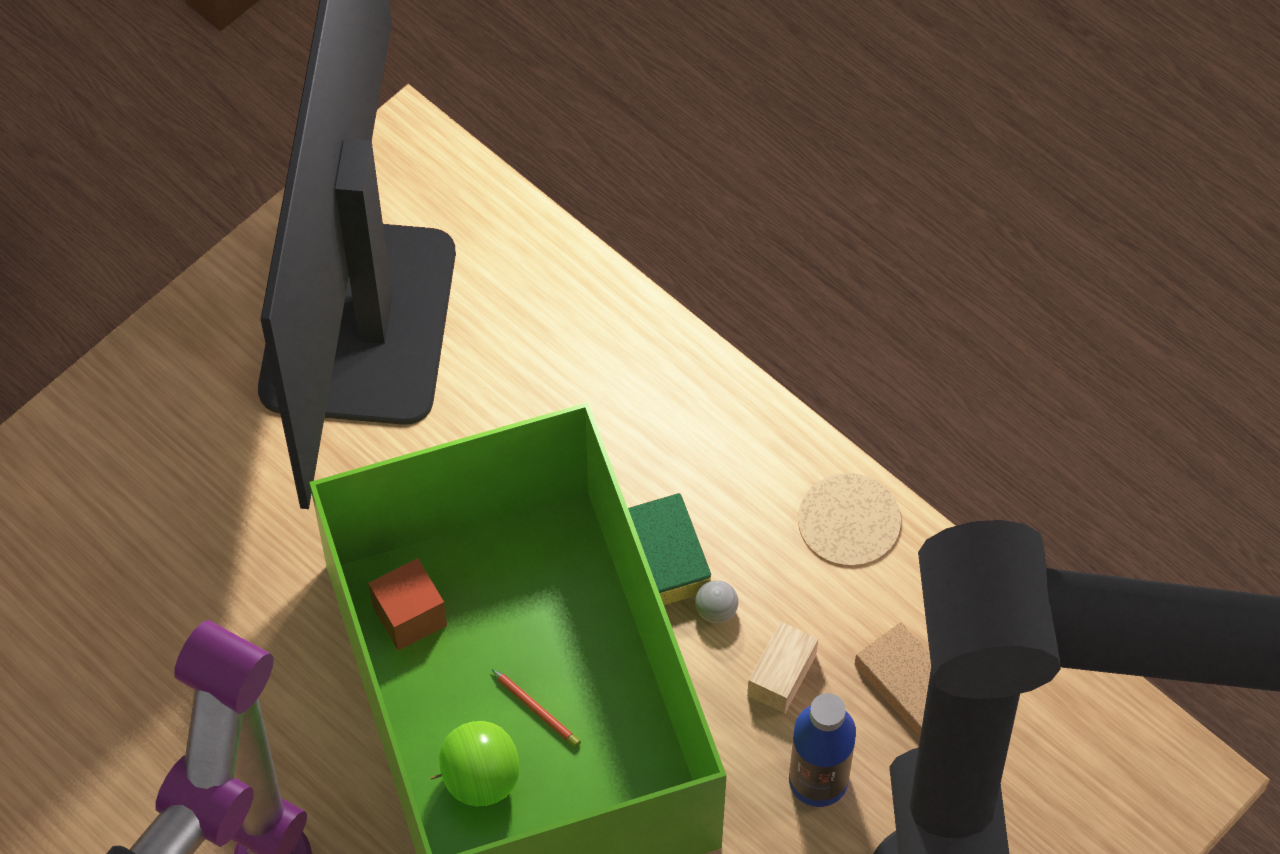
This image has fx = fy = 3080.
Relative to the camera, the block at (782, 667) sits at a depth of 2.8 m.
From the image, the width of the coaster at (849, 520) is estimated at 0.1 m.
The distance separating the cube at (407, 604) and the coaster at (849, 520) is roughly 0.4 m.
